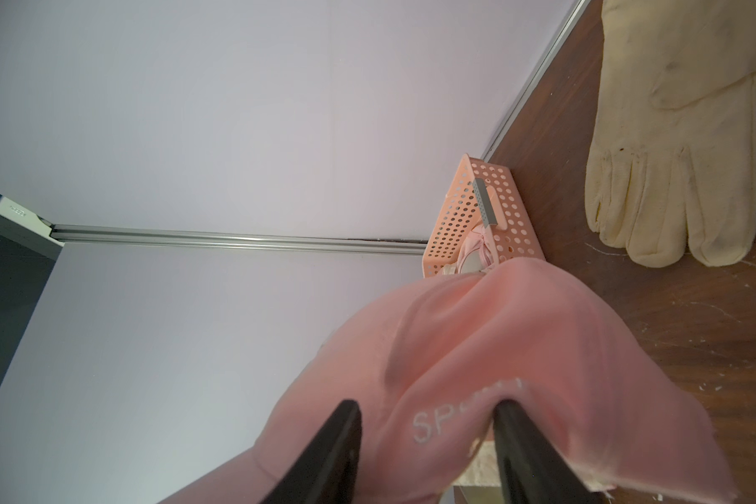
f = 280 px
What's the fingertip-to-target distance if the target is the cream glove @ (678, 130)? approx. 0.275 metres
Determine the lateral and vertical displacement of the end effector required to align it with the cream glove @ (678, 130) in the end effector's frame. right 0.202 metres, up 0.070 metres
